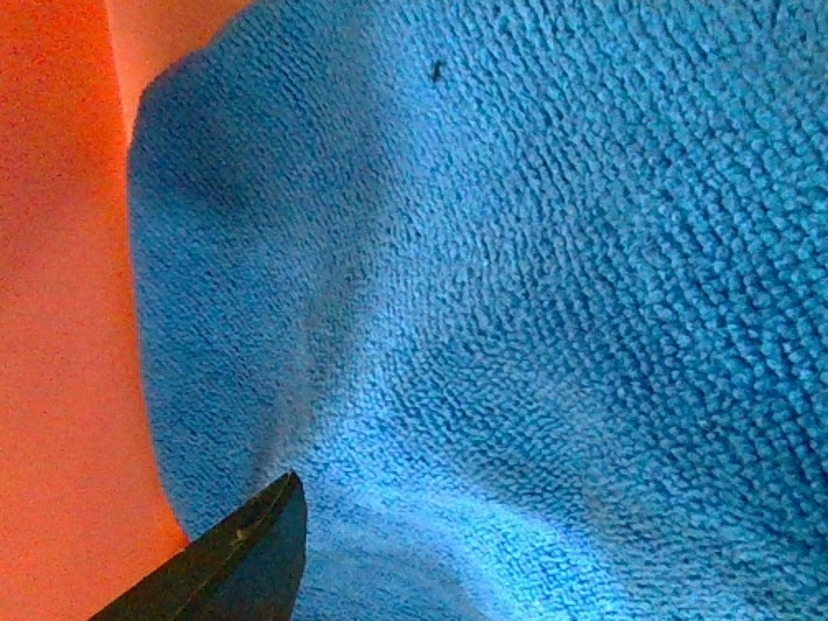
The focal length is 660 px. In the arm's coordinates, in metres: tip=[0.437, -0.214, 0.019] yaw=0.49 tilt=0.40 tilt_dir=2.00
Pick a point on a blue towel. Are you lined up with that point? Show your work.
Blue towel: at (646, 308)
Spot straight below the gripper: (565, 495)
Error right in the picture: about 0.005 m
Error up in the picture: about 0.030 m
Picture right, in the arm's axes = (cos(yaw), sin(yaw)) = (cos(0.49), sin(0.49)) = (0.882, 0.471)
Picture up, in the arm's axes = (-sin(yaw), cos(yaw)) = (-0.471, 0.882)
Move = error right * picture right + error up * picture up = 0.005 * (0.882, 0.471) + 0.030 * (-0.471, 0.882) = (-0.010, 0.029) m
New position = tip + move = (0.437, -0.214) + (-0.010, 0.029) = (0.427, -0.185) m
Length of the move = sqrt((-0.010)^2 + 0.029^2) = 0.031 m
Lined up (within 0.02 m)? 0.031 >= 0.02, so no
